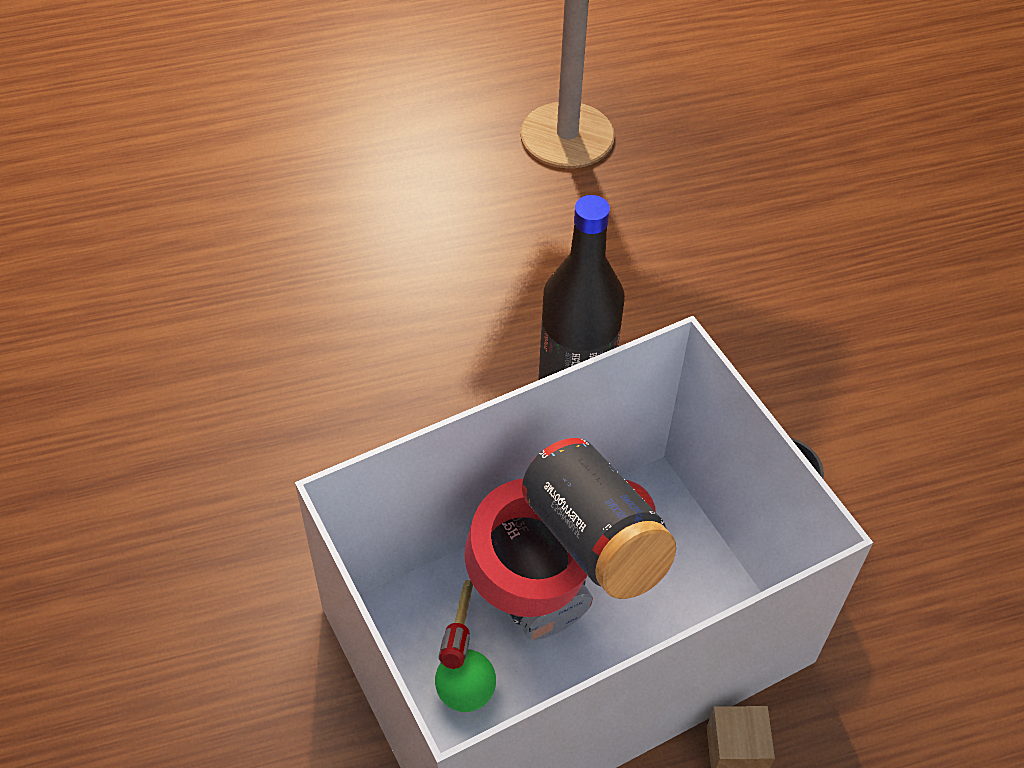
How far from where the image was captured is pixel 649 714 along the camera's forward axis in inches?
41.69

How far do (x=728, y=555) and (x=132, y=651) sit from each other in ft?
1.860

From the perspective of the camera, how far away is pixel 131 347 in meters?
1.394

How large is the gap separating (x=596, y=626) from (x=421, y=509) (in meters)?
0.201

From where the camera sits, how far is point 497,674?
1.173 meters

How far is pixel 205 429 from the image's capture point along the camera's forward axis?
1.332 m

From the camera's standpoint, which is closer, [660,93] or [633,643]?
[633,643]

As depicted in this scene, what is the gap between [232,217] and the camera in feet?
4.961

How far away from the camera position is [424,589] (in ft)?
4.012

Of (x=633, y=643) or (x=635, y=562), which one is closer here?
(x=635, y=562)

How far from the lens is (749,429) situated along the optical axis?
1121 mm

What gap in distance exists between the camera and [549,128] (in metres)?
1.601

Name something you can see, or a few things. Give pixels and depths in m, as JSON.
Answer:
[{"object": "jar", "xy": [599, 518], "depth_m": 1.012}]

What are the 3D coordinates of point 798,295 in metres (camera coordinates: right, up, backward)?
(0.323, 0.100, -1.455)

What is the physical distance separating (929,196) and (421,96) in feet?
2.099

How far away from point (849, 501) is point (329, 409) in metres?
0.539

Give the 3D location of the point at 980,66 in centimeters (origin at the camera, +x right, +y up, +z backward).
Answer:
(61.6, 41.8, -169.9)

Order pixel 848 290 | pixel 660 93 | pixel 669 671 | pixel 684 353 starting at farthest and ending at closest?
pixel 660 93 > pixel 848 290 > pixel 684 353 > pixel 669 671
